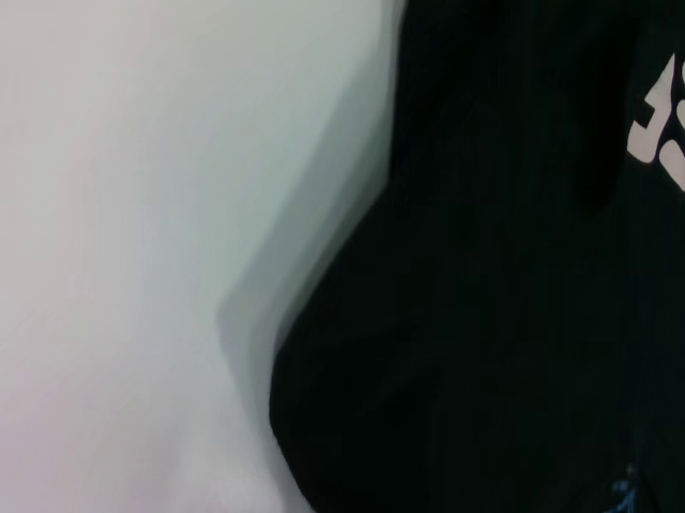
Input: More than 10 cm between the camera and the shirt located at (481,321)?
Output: Yes
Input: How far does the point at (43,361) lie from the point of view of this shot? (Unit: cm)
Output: Roughly 12.5 cm
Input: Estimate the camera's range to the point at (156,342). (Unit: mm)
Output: Roughly 140 mm
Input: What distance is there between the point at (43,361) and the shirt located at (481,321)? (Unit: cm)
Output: Roughly 12.5 cm
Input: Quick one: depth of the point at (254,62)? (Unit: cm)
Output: Roughly 14.8 cm
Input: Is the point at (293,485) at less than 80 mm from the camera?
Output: No
